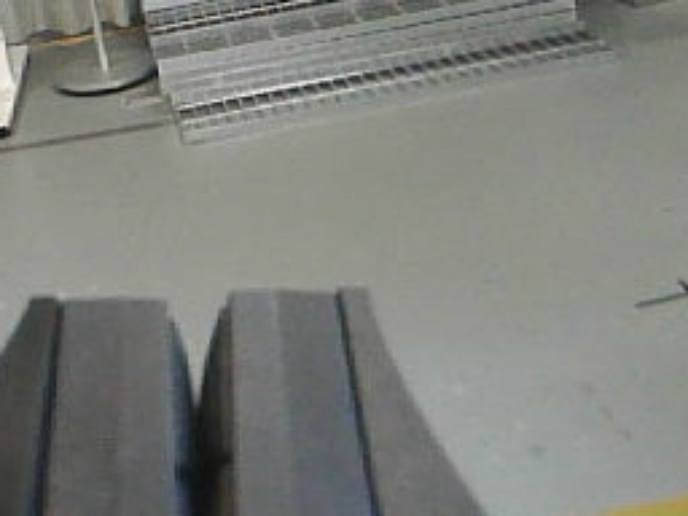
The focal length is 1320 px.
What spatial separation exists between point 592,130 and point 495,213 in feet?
1.27

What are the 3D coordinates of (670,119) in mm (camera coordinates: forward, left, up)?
(2637, -624, 271)

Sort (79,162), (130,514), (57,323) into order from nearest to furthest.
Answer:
(130,514) → (57,323) → (79,162)

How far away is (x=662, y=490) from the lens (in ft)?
5.46

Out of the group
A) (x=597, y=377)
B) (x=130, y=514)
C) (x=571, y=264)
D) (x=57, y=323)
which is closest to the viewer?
(x=130, y=514)

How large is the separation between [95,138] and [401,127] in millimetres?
689

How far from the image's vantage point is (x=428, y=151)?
8.669 feet

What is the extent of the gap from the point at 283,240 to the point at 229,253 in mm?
98

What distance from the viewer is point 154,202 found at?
2.58 metres

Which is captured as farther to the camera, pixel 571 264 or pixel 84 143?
pixel 84 143

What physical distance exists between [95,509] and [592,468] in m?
1.67

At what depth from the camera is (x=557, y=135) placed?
263.4 centimetres

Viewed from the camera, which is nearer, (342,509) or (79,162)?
(342,509)

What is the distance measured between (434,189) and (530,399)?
70.2cm

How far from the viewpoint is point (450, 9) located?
9.984 ft

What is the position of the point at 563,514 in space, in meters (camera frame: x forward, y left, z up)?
(1.642, -0.247, -0.288)

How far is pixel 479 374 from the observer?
1924mm

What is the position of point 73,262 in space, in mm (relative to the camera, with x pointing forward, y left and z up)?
(2384, 483, -11)

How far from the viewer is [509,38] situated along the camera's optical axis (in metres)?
3.07

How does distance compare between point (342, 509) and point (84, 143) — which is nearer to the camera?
point (342, 509)

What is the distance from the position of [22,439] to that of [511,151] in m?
2.53

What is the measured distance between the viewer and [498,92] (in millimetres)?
2889

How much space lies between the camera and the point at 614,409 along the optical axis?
1.82 meters
